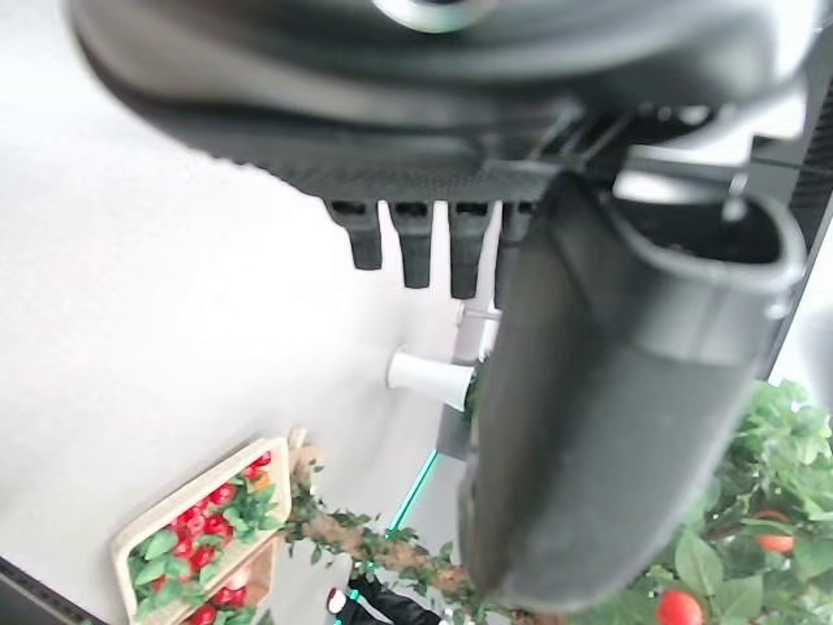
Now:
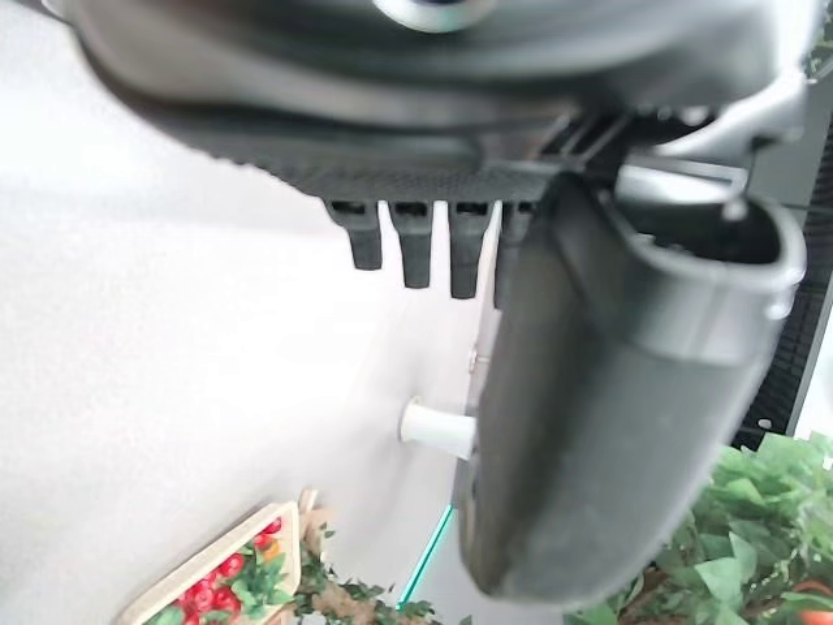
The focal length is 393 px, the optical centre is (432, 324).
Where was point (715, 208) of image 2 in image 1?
on the gripper
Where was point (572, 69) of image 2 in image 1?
on the gripper
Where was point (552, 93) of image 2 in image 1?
on the gripper
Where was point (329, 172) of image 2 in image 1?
on the gripper
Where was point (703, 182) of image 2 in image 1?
moved
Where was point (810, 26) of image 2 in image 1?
on the gripper
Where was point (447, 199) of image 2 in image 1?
on the gripper
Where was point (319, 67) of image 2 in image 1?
on the gripper
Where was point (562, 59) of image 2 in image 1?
on the gripper
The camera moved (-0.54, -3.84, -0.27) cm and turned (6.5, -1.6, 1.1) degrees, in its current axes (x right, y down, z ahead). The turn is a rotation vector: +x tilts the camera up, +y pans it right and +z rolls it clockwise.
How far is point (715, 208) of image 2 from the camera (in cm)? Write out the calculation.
Same point in image 1: it moves with the camera, so can't triangulate
Depth ≈ 6.0 cm
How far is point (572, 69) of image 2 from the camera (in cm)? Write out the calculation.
Same point in image 1: it moves with the camera, so can't triangulate
Depth ≈ 4.7 cm
